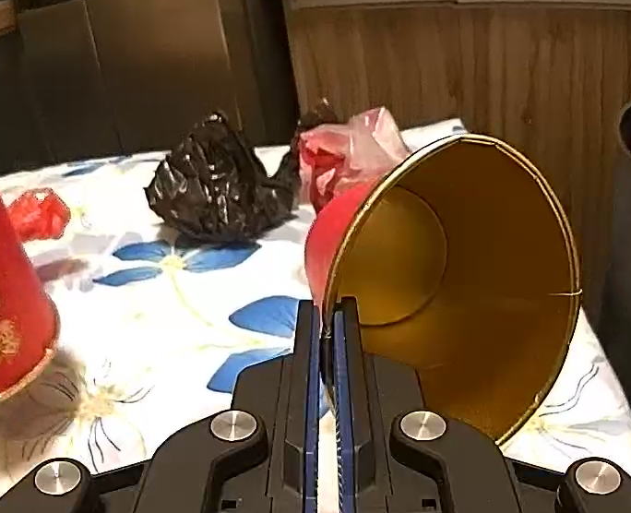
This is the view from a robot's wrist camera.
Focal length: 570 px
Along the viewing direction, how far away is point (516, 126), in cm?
Around 81.6 centimeters

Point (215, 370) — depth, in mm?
Around 260 millimeters

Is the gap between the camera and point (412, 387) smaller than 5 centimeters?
Nope

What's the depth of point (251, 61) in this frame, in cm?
Around 92.0 centimeters

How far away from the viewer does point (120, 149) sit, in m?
Around 1.145 meters

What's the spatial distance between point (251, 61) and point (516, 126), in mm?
Around 458 millimeters

